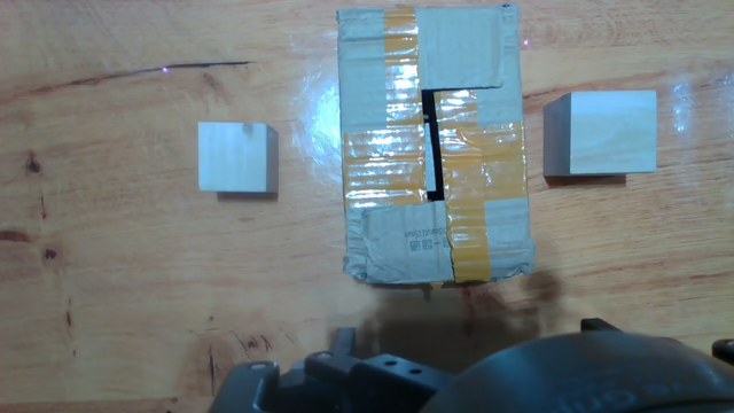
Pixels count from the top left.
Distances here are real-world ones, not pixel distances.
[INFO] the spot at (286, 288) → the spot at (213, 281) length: 6.0 centimetres.
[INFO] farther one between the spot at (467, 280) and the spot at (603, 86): The spot at (603, 86).
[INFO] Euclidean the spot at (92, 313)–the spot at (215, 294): 10.2 centimetres.
